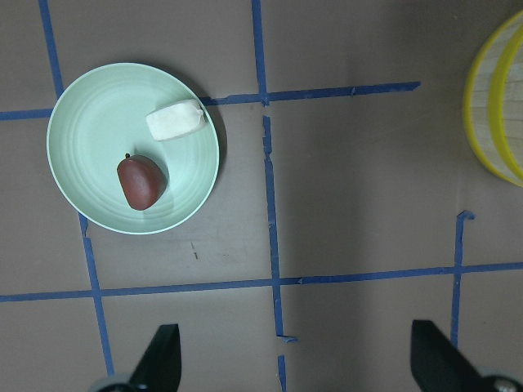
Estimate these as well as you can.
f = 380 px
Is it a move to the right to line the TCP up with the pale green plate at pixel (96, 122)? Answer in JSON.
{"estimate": false}
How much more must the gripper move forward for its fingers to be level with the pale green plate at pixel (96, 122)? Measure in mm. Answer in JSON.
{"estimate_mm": 305}
